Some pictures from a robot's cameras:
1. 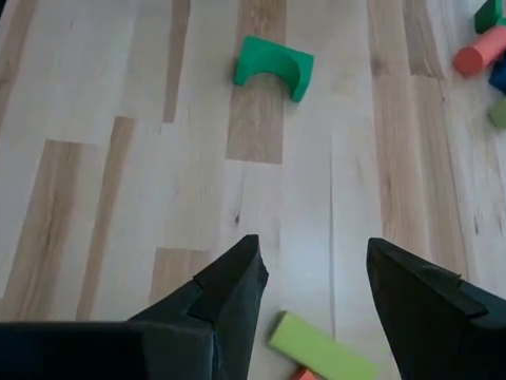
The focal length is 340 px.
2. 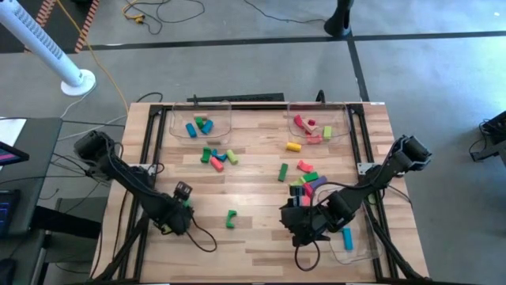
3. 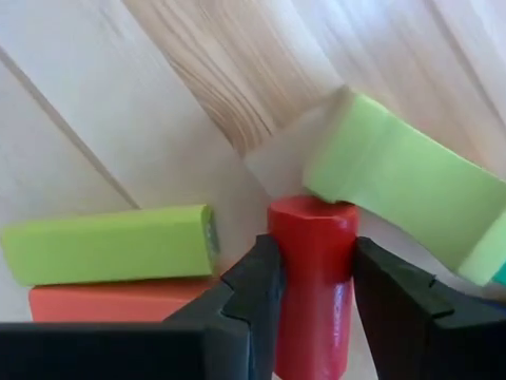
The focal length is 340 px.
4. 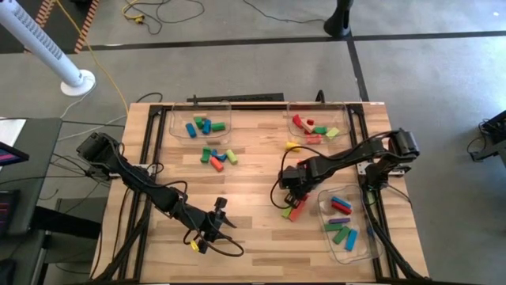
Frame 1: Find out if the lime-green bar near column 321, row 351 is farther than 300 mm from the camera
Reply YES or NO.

NO

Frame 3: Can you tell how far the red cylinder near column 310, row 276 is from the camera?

95 mm

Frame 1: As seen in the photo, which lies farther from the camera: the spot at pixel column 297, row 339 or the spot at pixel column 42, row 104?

The spot at pixel column 42, row 104

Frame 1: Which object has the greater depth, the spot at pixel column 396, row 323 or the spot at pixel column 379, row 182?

The spot at pixel column 379, row 182

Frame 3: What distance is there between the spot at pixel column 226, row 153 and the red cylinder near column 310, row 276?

48 mm

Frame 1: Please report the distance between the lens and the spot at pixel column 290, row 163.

284 mm

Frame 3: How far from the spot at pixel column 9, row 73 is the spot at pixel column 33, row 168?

31 mm

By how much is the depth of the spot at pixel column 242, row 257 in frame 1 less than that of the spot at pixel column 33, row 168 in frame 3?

38 mm

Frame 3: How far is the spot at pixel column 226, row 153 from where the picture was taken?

114 mm

